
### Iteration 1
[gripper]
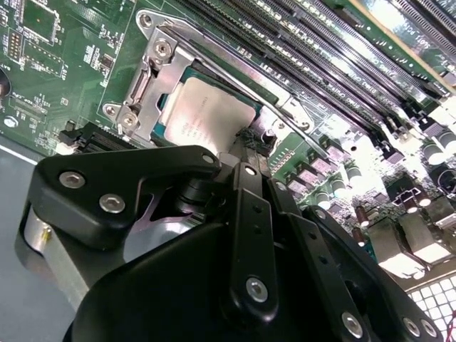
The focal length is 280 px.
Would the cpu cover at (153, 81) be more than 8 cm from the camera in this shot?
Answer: Yes.
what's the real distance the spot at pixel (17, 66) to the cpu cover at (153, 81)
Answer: Around 7.9 cm.
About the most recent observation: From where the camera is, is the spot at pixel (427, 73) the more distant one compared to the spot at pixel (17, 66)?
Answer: No.

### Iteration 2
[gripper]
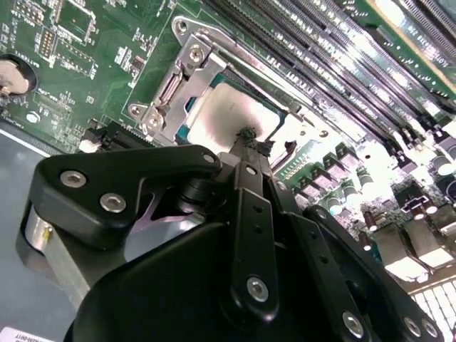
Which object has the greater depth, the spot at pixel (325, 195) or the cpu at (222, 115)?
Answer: The spot at pixel (325, 195).
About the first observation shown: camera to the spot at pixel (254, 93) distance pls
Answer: Around 14.2 cm.
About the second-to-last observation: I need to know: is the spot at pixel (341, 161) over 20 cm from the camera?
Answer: No.
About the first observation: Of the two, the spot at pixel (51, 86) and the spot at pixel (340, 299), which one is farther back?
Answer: The spot at pixel (51, 86).
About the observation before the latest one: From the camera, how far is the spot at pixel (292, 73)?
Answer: Around 13.4 cm.
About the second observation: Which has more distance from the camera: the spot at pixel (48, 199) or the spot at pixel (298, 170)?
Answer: The spot at pixel (298, 170).
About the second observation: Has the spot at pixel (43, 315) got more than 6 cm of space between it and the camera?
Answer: Yes.
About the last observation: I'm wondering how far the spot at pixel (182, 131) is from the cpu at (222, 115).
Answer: Around 2.7 cm.
